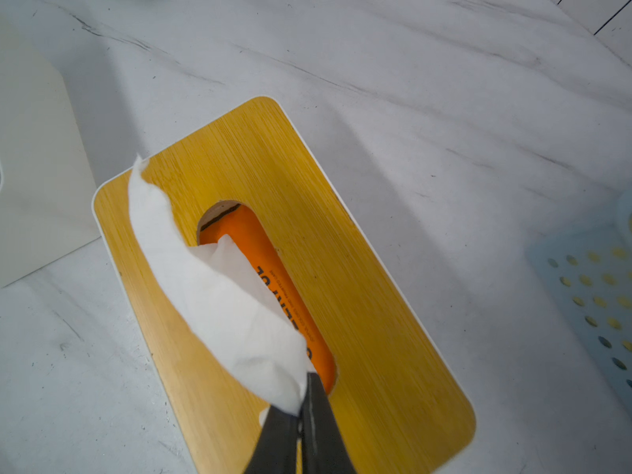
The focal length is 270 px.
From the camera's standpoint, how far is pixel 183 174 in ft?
0.506

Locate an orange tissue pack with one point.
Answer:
(280,286)

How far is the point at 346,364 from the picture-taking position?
132 millimetres

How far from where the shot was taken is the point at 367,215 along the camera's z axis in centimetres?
25.2

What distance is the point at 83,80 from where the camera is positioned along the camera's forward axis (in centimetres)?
28.4

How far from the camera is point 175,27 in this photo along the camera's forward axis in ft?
0.990

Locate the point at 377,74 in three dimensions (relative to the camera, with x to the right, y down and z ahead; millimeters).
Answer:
(65, -163, 289)

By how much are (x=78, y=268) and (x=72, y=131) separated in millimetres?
131

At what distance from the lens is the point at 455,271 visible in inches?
9.48

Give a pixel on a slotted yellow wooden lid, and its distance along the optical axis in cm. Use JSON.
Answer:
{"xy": [361, 286], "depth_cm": 14.1}

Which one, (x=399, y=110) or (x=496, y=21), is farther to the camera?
(x=496, y=21)

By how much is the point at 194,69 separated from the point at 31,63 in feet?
0.480

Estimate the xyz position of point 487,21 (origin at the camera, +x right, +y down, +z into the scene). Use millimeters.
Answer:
(190, -225, 309)

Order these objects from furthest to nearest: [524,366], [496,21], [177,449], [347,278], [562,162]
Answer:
1. [496,21]
2. [562,162]
3. [524,366]
4. [177,449]
5. [347,278]

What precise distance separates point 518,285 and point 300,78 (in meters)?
0.281

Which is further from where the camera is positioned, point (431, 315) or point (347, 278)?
point (431, 315)

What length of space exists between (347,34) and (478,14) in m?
0.150

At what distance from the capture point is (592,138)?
0.903 ft

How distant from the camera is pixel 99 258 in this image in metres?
0.238
